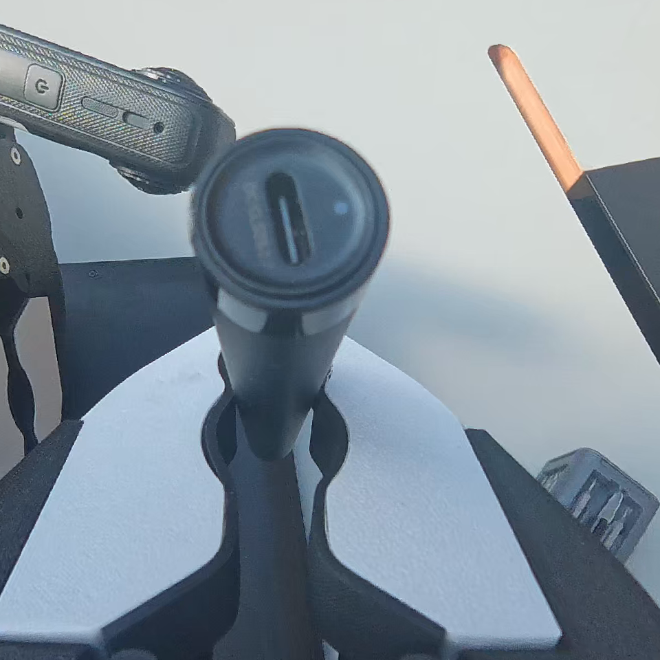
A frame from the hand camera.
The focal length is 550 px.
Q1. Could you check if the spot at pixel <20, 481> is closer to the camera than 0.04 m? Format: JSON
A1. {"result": false}

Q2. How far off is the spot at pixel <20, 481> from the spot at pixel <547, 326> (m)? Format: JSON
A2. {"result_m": 0.304}

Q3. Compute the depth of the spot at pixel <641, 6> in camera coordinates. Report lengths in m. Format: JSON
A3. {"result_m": 0.471}

